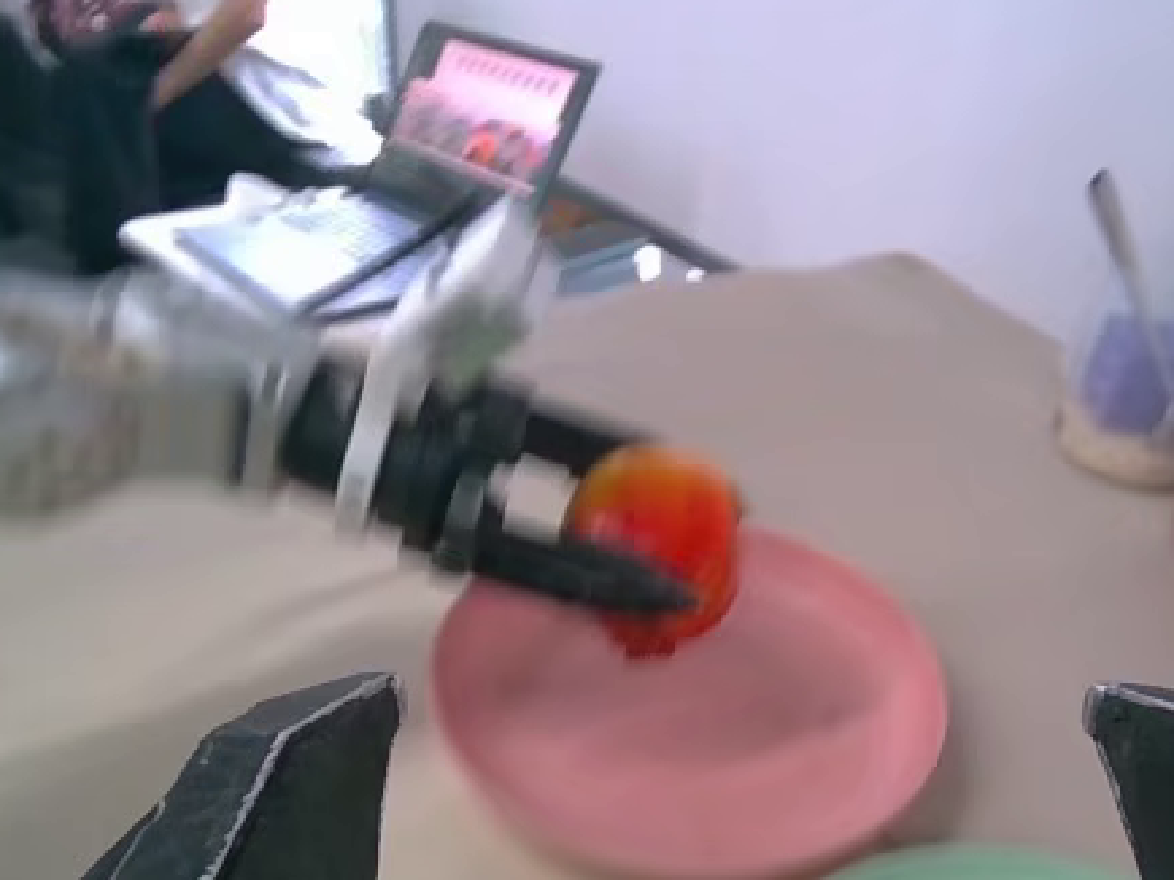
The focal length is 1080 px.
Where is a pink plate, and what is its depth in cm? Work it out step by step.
Pixel: (746, 757)
Opposite edges: (462, 762), (939, 668)
Size in the image = sqrt((939 - 462)^2 + (762 - 668)^2) = 486 px
True size ≈ 18.3 cm
Depth = focal length * true size / size in the image = 1080 * 18.3 / 486 = 40.7 cm
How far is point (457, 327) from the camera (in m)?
0.31
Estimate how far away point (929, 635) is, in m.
0.47
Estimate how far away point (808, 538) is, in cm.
51.7
